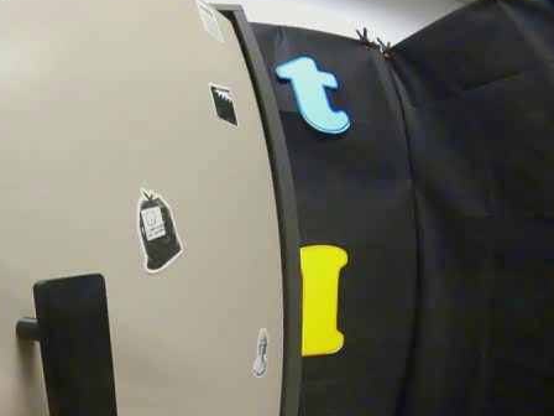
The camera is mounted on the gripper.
closest to cam between point (x=434, y=377) and point (x=257, y=151)? point (x=257, y=151)
Point (x=387, y=92) is it farther from camera than point (x=294, y=240)? (Y/N) Y
What's the camera's distance to point (x=272, y=404)? about 36.9 centimetres
distance from camera to point (x=361, y=178)? about 109.0 centimetres
What distance separates point (x=367, y=93) from the camera? about 116.6 centimetres
What's the distance between point (x=272, y=404) and point (x=434, y=377)? about 83.5 centimetres
